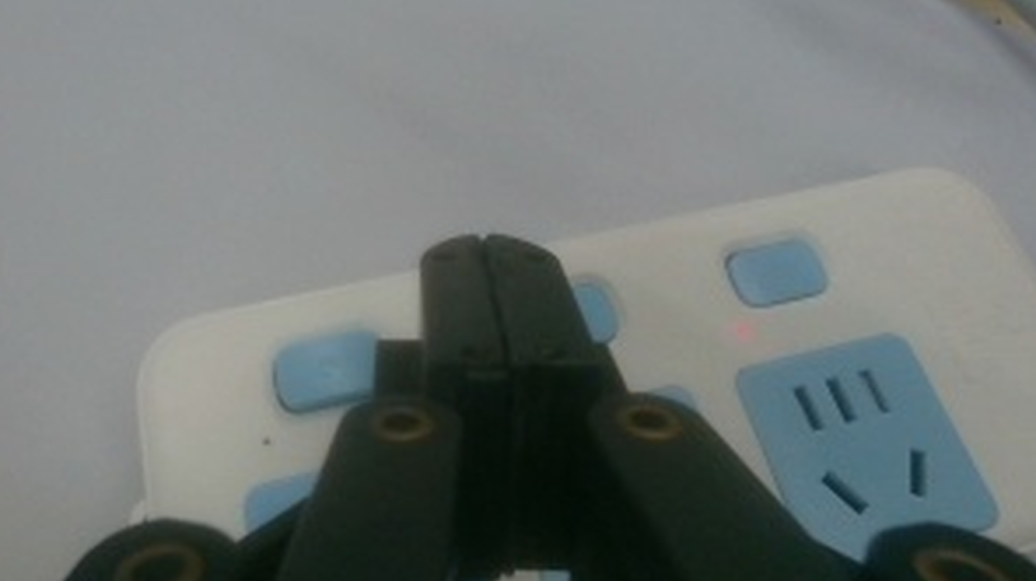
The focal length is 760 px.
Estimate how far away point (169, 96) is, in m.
0.189
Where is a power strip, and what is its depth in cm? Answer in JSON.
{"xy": [841, 313], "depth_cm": 13.7}
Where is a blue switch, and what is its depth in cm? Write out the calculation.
Pixel: (778, 274)
Opposite edges: (770, 247), (782, 301)
Size in the image = sqrt((782 - 770)**2 + (301 - 247)**2) = 55 px
True size ~ 1.0 cm
Distance from the camera = focal length * true size / size in the image = 760 * 1.0 / 55 = 13.8 cm
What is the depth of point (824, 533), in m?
0.120
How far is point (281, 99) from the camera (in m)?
0.190
